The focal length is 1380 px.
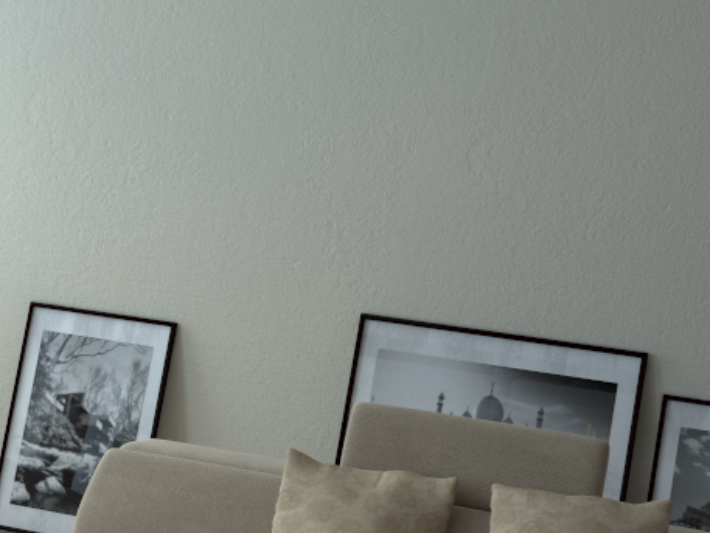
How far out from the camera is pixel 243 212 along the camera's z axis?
586 centimetres

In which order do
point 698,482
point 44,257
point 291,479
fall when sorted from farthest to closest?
point 44,257 > point 698,482 > point 291,479

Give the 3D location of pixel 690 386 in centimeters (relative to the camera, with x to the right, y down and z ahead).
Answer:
(131, 46, 530)

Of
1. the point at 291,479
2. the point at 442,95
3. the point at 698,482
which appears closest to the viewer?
the point at 291,479

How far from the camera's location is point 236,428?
5852mm

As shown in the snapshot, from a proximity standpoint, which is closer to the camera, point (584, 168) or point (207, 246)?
point (584, 168)

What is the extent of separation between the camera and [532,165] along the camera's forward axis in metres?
5.50

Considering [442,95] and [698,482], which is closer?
[698,482]

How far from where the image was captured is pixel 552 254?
547cm

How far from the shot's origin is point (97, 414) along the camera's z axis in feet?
19.5

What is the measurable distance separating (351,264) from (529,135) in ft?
2.94

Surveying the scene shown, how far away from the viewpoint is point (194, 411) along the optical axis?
233 inches

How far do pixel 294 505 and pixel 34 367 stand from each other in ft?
8.10

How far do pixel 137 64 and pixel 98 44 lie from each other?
20 centimetres

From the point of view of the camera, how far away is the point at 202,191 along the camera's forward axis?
19.4ft

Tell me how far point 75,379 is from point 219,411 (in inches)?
25.9

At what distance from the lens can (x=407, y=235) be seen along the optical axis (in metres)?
5.65

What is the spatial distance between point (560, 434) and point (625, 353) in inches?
56.3

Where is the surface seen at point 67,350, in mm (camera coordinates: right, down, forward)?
(-1248, 368, 6041)

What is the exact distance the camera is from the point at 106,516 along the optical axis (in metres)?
4.19

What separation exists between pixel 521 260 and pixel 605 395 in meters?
0.64

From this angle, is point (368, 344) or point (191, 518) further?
point (368, 344)

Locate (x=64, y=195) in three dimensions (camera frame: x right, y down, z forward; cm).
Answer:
(-127, -31, 611)
